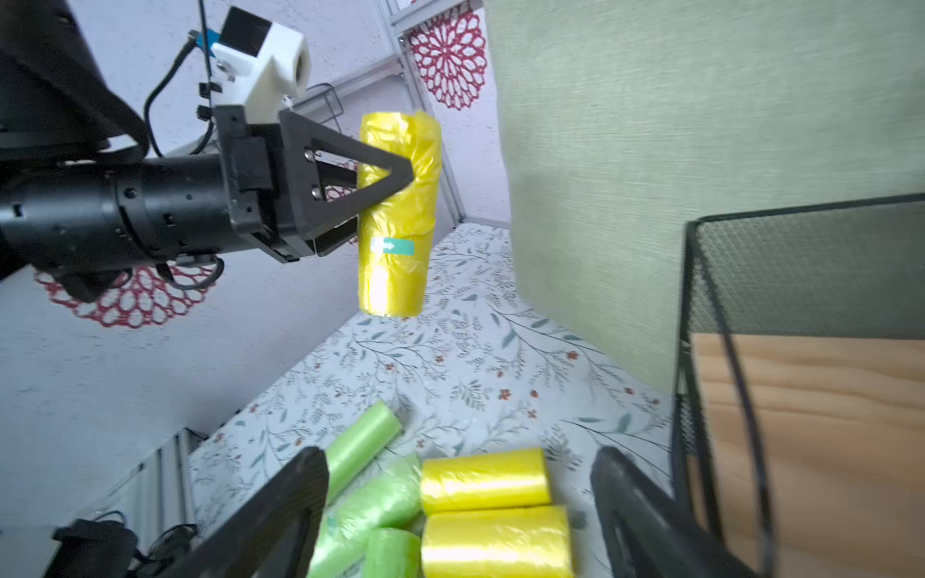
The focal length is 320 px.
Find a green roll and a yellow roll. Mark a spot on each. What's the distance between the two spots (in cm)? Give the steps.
Green roll: pixel (364, 438), depth ≈ 41.1 cm
Yellow roll: pixel (489, 480), depth ≈ 32.7 cm
Offset in the image plane ≈ 15.1 cm
Depth offset = 41.1 - 32.7 = 8.4 cm
Total distance = √(offset in the image plane² + depth offset²) = √(15.1² + 8.4²) = 17.3 cm
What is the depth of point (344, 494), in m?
0.407
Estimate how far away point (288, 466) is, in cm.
8.5
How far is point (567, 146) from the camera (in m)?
0.300
